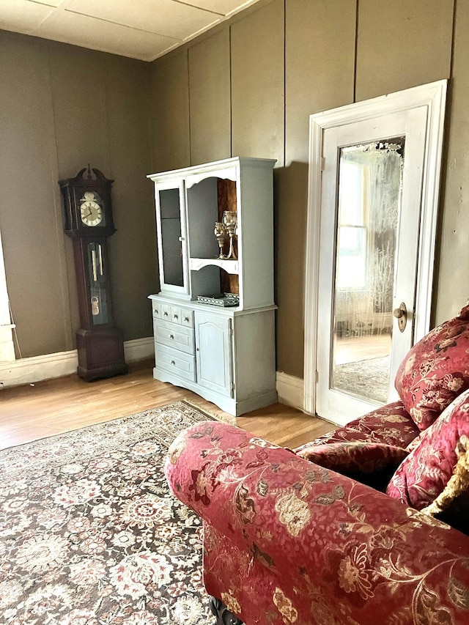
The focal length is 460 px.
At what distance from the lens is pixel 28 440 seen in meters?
3.00

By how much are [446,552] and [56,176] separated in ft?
13.5

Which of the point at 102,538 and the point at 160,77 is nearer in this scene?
the point at 102,538

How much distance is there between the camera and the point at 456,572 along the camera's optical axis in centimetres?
80

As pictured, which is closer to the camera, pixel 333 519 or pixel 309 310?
pixel 333 519

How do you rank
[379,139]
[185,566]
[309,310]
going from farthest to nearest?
1. [309,310]
2. [379,139]
3. [185,566]

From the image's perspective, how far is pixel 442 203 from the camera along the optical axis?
2428mm

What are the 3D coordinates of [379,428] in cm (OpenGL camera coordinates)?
(60, -48, -192)

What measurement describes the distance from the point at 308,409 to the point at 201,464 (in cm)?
220

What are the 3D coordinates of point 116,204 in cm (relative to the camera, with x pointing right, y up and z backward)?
(-113, 104, -444)

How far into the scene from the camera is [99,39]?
3904mm

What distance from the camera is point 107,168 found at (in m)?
4.36

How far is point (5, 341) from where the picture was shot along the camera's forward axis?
4.00 meters

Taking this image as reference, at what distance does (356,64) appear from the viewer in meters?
2.72

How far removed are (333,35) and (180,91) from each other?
67.1 inches

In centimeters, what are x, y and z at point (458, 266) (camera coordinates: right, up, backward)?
(116, 24, -240)

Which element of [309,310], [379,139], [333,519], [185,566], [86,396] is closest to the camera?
[333,519]

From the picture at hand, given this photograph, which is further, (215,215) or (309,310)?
(215,215)

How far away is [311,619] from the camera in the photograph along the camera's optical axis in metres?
1.12

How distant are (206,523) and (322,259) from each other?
2028mm

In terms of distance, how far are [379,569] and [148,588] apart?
1.24 metres

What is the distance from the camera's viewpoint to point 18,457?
277 cm

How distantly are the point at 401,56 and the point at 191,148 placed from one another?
205 centimetres
